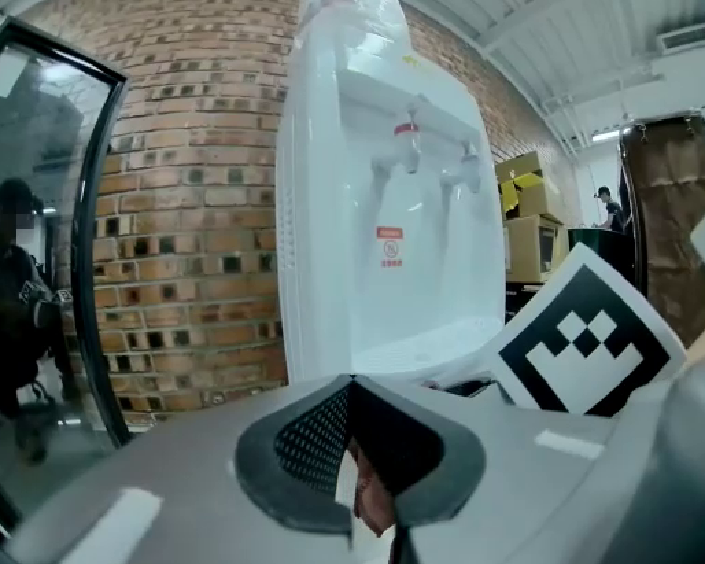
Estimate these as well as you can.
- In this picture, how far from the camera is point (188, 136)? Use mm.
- 396 millimeters.
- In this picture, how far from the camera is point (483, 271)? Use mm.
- 281 millimeters.
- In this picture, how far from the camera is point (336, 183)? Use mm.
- 157 millimeters.
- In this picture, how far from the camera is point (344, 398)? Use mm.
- 96 millimeters.
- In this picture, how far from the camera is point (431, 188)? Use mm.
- 244 millimeters.
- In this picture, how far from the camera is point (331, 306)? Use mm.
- 158 millimeters.
